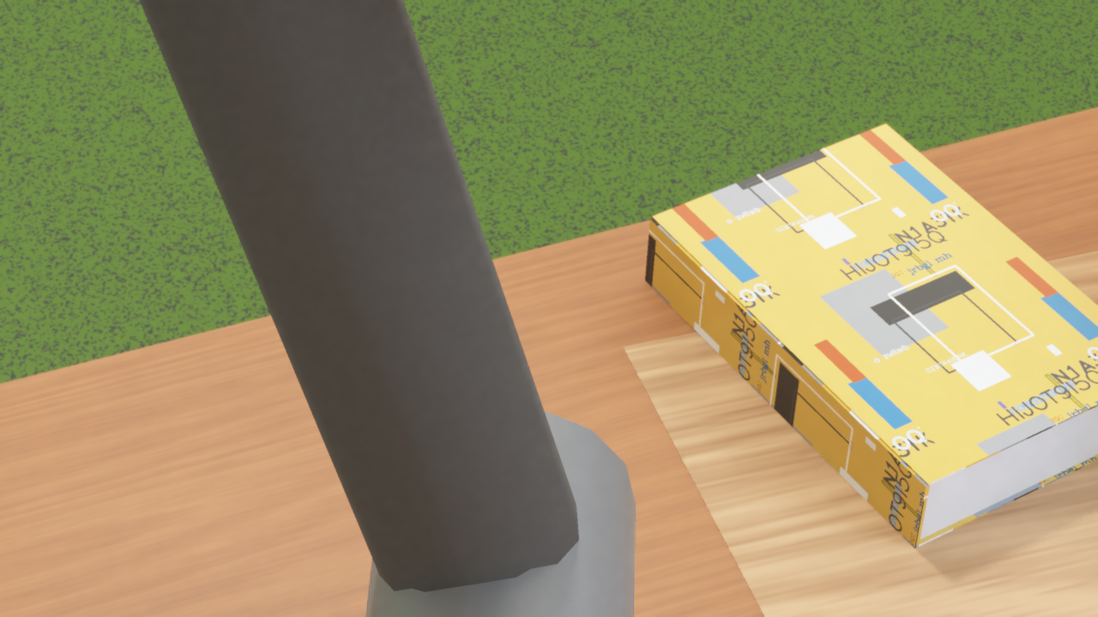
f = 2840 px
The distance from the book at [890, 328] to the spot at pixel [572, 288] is 5.6 inches.
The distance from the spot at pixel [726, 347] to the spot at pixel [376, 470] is 13.0 inches.
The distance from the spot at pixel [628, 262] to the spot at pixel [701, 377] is 3.0 inches.
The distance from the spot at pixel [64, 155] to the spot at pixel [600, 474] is 73.5 inches.
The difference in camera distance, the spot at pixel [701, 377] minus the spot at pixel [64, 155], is -62.1 inches.
